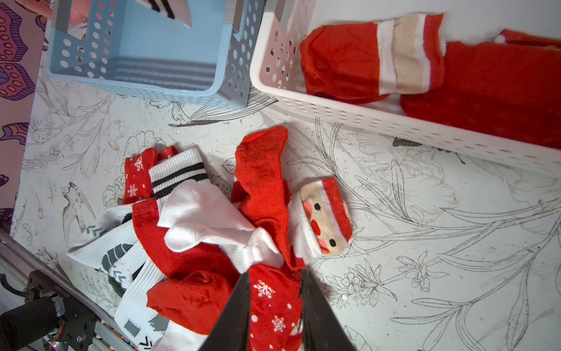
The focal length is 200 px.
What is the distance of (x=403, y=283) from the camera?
0.212 m

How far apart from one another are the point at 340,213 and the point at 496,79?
0.577 ft

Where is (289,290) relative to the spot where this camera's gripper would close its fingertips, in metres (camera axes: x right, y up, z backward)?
(0.016, -0.072, -0.125)

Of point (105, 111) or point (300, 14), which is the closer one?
point (300, 14)

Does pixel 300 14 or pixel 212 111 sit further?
pixel 212 111

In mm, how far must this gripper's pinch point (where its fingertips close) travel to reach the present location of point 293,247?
122

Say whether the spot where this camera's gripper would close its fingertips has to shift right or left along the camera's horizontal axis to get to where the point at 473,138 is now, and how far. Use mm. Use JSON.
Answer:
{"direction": "right", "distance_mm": 131}

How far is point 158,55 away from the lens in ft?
1.054

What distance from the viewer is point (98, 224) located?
281mm

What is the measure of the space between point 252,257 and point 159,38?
350mm

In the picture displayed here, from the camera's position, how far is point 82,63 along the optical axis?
1.004ft

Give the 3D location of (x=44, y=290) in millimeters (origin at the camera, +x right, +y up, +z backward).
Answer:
(-452, -218, -386)

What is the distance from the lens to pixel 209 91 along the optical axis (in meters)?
0.193

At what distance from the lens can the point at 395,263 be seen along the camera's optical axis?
0.215 meters

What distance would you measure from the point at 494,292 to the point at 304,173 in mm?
211

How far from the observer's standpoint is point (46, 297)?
0.365 metres

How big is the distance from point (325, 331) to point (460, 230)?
218mm

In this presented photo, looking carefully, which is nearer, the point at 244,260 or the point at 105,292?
the point at 244,260

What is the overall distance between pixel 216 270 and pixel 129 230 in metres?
0.149

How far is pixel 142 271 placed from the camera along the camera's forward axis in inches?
10.53

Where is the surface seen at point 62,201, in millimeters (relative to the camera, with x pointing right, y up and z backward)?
(-428, -57, -397)

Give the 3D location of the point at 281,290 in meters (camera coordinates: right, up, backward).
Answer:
(0.007, -0.124, -0.220)

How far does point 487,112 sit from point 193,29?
370 mm

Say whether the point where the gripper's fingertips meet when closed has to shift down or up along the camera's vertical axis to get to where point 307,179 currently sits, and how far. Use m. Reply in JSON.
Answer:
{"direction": "up", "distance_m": 0.042}

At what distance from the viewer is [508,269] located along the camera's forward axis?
0.186m

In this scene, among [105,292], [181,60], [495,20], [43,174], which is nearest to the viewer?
[495,20]

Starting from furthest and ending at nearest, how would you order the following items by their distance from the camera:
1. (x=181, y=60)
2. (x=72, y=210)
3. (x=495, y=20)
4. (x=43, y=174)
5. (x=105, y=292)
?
1. (x=43, y=174)
2. (x=72, y=210)
3. (x=105, y=292)
4. (x=181, y=60)
5. (x=495, y=20)
